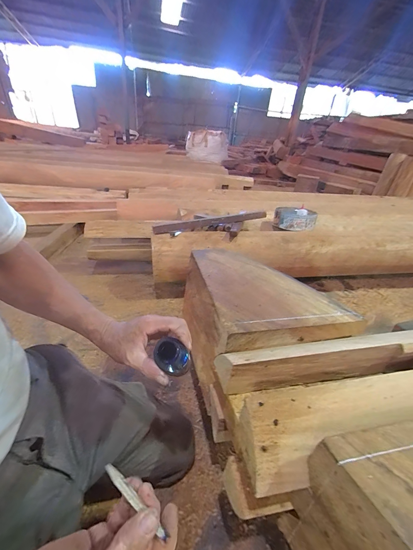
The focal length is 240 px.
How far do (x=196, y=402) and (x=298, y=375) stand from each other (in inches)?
15.57

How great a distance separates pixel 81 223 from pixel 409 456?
1842 millimetres

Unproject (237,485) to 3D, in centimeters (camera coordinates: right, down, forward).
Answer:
(4.8, 32.3, 36.8)

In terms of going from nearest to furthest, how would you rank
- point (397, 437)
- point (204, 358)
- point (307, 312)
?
1. point (397, 437)
2. point (307, 312)
3. point (204, 358)

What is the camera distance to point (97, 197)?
203.2cm

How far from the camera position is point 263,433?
0.31 m

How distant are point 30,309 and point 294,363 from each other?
43.8cm

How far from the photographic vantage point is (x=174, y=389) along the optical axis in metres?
0.75

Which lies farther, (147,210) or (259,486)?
(147,210)

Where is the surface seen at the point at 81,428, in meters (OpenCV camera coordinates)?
(-0.206, 0.253, 0.397)

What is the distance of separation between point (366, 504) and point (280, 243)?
100.2 centimetres

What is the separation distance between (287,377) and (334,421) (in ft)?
0.36

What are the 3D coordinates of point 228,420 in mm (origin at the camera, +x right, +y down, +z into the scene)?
(39, 261, 431)

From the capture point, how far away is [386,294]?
1.41 meters

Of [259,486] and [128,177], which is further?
[128,177]

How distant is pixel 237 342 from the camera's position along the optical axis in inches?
17.36

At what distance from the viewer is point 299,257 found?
1.18m

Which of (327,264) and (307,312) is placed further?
(327,264)

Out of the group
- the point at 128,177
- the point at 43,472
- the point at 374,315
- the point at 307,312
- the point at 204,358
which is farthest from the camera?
the point at 128,177

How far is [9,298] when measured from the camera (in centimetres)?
35.9

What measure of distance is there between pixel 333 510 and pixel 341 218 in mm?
1878

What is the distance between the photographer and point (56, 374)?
0.42 metres

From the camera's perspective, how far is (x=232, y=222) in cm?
117.9
